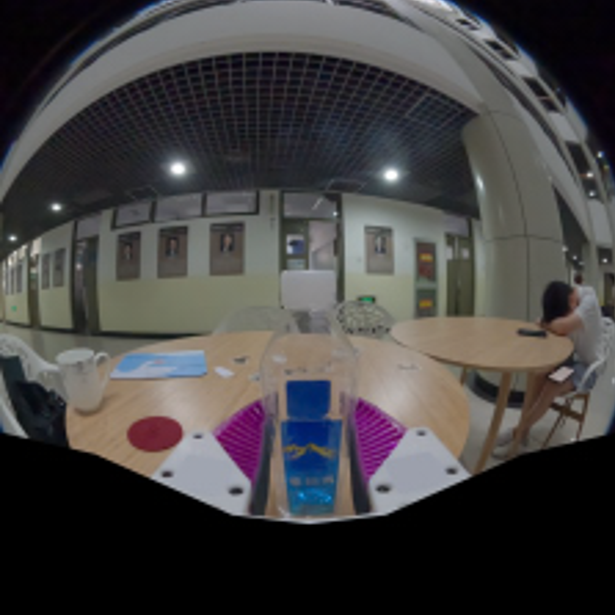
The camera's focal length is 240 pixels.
Is the surface at (453, 288) set back farther from the camera than the surface at (208, 233)? Write 1 for yes and 0 for no.
1
camera distance: the surface at (329, 434) less than the surface at (274, 296)? Write 1 for yes and 0 for no.
1
Please verify whether the lens is less than 8 meters from the surface at (417, 233). Write 1 for yes and 0 for no.
1
From the viewpoint of this shot, is the surface at (376, 277) under 8 meters away? Write 1 for yes and 0 for no.
1
Range to the surface at (307, 216)?
about 4.38 meters
Could you tell me how far apart the surface at (417, 233) and the surface at (208, 233) really are?
about 4.29 meters
